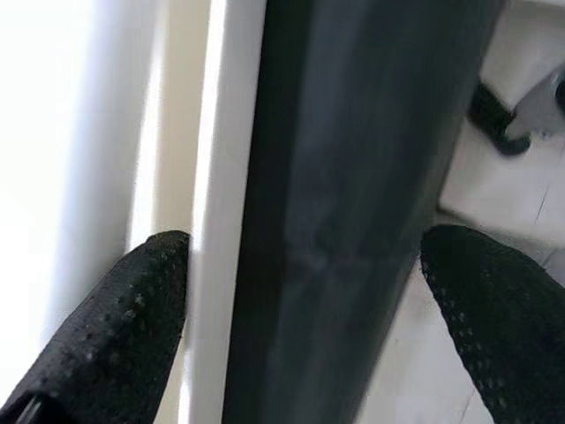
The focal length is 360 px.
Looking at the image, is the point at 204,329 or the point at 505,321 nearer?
the point at 505,321

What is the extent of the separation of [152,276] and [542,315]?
79 millimetres

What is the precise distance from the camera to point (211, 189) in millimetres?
94

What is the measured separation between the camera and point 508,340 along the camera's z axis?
0.07 meters

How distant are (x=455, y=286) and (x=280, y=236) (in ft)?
0.22

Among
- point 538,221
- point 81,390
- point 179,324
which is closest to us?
point 81,390

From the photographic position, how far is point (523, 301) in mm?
71

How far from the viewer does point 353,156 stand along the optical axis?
0.425 feet

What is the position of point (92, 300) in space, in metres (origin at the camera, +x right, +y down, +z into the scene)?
(-0.037, 0.017, 0.068)

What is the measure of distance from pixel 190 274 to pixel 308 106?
72 millimetres

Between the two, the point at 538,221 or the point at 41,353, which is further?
the point at 538,221

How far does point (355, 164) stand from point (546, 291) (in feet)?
0.24

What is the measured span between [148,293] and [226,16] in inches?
2.49

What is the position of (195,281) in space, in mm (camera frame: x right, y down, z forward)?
(-23, 18, 93)

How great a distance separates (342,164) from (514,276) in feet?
0.23

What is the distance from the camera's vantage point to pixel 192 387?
0.325ft

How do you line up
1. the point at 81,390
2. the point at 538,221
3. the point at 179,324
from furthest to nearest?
1. the point at 538,221
2. the point at 179,324
3. the point at 81,390

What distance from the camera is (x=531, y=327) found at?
0.07 meters

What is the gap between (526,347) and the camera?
6.3cm

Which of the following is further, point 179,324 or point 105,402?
point 179,324

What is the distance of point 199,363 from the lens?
0.332ft

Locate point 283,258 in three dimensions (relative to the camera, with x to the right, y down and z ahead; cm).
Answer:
(-0.1, 1.8, 13.7)

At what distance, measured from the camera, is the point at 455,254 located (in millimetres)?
85
